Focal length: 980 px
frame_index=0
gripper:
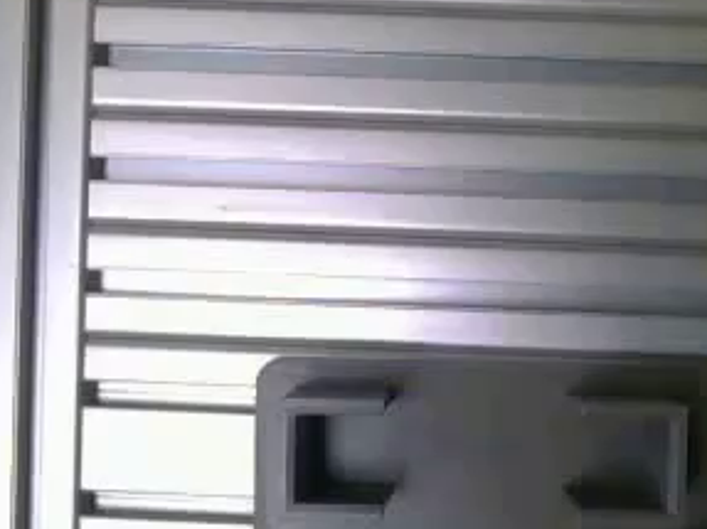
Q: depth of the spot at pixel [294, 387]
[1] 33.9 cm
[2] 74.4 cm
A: 1
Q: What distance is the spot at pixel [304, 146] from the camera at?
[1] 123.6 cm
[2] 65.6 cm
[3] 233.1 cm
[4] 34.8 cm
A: 4
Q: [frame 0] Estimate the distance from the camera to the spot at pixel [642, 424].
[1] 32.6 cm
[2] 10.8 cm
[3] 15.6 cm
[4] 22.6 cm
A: 1
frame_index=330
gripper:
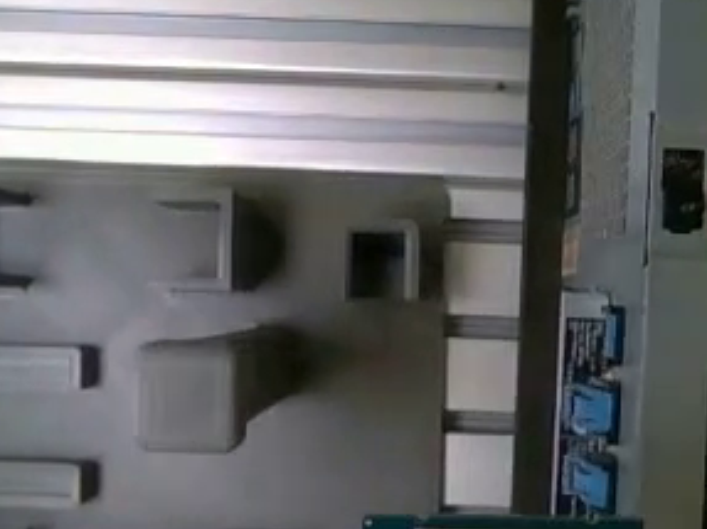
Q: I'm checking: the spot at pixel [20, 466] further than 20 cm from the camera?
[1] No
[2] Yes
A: 2
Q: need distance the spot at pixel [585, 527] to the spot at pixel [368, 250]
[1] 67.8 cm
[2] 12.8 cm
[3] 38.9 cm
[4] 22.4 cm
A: 4
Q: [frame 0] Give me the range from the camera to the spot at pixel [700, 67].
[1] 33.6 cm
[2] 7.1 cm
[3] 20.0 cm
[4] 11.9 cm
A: 1
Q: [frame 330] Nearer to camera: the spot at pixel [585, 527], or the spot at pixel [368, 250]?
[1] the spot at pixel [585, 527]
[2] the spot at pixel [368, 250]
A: 1
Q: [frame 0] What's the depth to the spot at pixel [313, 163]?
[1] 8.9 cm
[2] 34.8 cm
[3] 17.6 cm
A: 2
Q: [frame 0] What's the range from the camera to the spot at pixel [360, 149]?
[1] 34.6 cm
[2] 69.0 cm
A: 1
